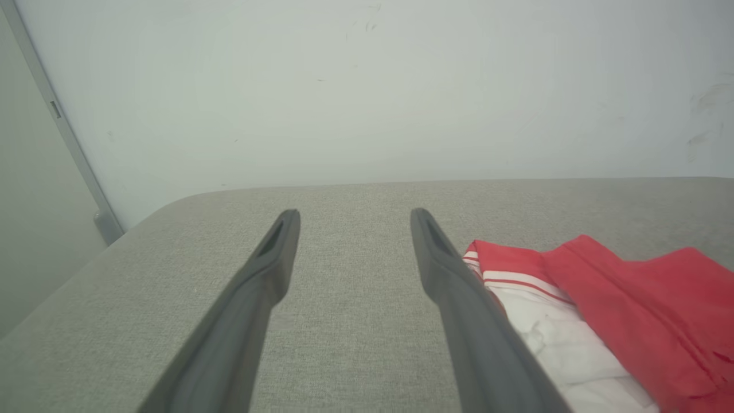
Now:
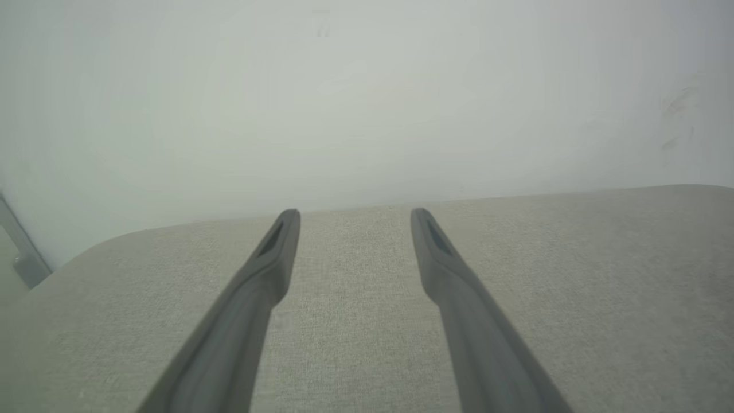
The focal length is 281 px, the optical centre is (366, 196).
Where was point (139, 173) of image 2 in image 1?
[205, 145]
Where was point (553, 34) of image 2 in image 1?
[583, 29]
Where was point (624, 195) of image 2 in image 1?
[641, 180]
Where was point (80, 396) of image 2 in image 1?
[195, 292]
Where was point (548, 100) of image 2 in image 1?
[576, 91]
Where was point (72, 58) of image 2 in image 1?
[157, 44]
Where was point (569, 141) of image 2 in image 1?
[595, 131]
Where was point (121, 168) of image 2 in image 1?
[191, 140]
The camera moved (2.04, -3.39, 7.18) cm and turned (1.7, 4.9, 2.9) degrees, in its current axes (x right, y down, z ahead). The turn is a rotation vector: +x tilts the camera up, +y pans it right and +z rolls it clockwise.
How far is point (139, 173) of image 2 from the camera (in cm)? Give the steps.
Same point in image 1: (205, 145)
Lens distortion: too large to triangulate
Depth by eye: about 55.2 cm
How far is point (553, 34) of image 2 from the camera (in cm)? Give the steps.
Same point in image 1: (583, 29)
Lens distortion: too large to triangulate
Depth by eye: about 48.8 cm
